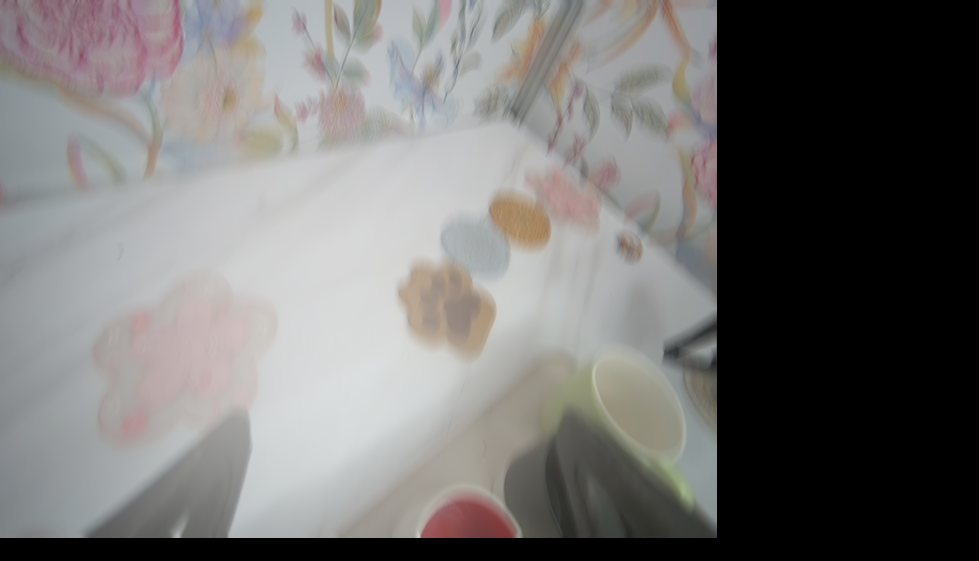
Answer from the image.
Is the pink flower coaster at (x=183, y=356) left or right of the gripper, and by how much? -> left: 208 millimetres
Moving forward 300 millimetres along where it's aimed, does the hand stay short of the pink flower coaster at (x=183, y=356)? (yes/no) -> no
